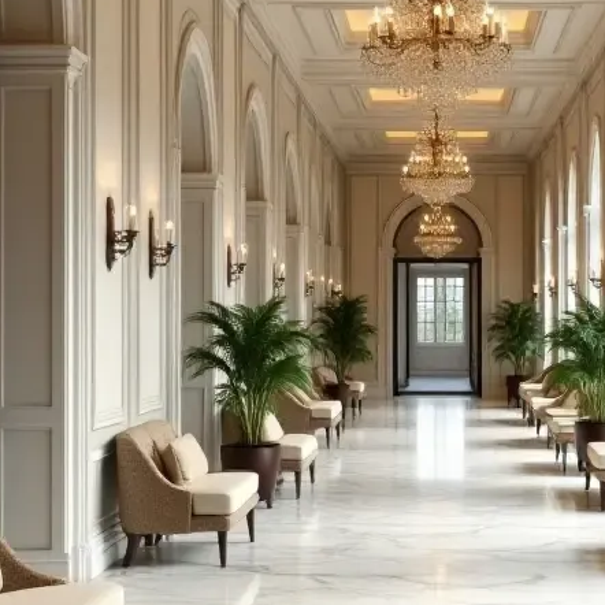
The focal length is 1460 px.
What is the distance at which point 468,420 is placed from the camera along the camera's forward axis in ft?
79.0

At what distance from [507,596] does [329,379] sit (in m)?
15.7

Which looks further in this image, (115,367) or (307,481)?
(307,481)

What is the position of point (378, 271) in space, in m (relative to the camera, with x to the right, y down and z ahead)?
(1.61, -0.65, 30.98)

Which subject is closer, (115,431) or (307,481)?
(115,431)

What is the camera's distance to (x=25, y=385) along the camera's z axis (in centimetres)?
853

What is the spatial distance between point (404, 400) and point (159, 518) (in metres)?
20.5

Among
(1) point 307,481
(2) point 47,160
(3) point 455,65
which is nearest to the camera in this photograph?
(2) point 47,160

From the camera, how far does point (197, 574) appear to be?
9.73 metres

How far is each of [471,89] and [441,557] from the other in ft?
17.4

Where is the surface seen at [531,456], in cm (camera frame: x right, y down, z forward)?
(279, 188, 1769)

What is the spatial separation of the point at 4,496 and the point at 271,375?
4.02 metres

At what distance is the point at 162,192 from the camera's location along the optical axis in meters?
11.2

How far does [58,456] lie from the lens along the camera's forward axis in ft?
27.9

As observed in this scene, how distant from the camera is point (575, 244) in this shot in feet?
70.8

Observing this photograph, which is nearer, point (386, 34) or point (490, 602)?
point (490, 602)

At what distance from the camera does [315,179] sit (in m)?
24.9

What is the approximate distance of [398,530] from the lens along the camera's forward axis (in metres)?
11.7

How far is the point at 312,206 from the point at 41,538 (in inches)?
632

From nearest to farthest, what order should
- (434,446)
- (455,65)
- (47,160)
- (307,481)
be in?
(47,160)
(455,65)
(307,481)
(434,446)

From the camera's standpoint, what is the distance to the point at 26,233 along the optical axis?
8518 mm

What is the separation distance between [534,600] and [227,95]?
7537mm

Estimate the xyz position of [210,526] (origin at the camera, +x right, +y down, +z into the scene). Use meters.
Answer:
(-0.61, 1.48, 9.83)
